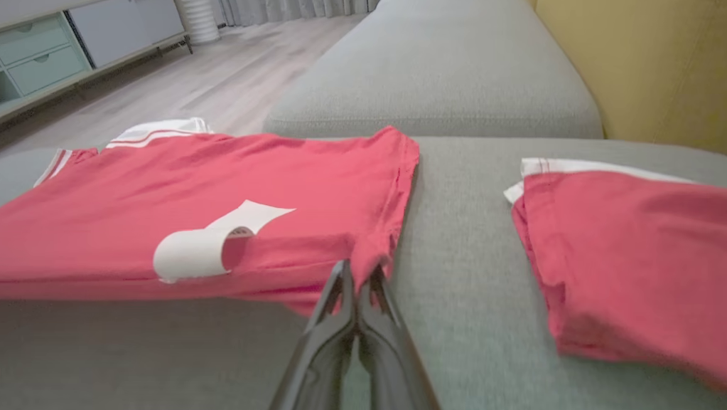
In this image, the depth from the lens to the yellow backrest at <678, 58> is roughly 1.4 ft.
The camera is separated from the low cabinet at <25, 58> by 5.6 ft.
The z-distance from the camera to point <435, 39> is 2.5 ft.
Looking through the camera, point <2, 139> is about 5.7 ft away.
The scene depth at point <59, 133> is 5.7 ft.
